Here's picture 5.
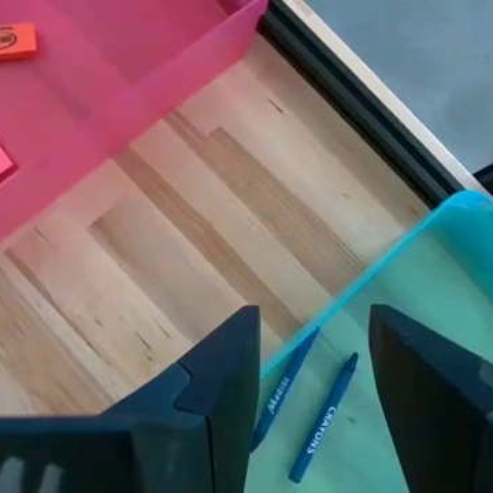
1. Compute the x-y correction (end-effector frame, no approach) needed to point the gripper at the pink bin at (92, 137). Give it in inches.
left: 4.7 inches, up: 1.0 inches
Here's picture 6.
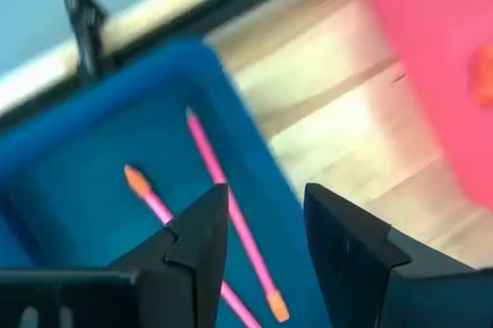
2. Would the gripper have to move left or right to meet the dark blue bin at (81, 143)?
left
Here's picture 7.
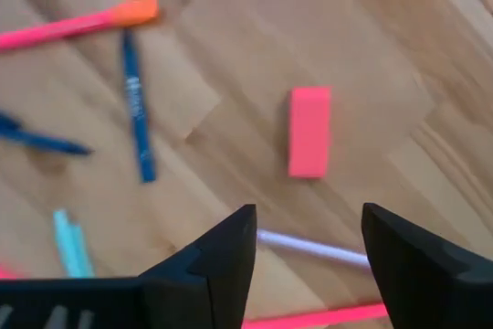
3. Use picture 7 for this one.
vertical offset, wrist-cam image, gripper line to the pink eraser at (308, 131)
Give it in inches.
up: 0.6 inches
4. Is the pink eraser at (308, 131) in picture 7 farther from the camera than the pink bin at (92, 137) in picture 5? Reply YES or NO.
NO
